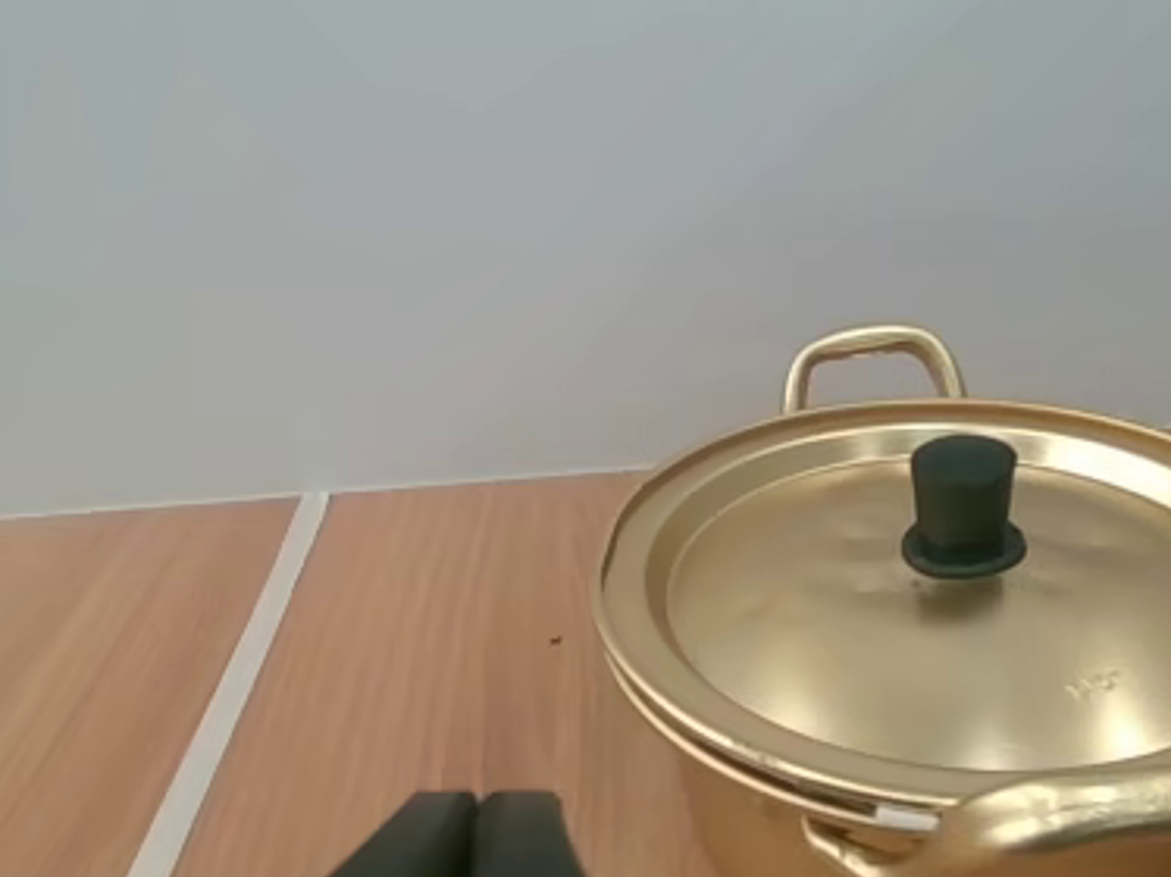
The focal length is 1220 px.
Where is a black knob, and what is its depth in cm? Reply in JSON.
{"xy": [959, 505], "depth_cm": 26.5}
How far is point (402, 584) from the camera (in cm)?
43.9
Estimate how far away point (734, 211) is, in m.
0.45
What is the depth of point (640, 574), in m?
0.29
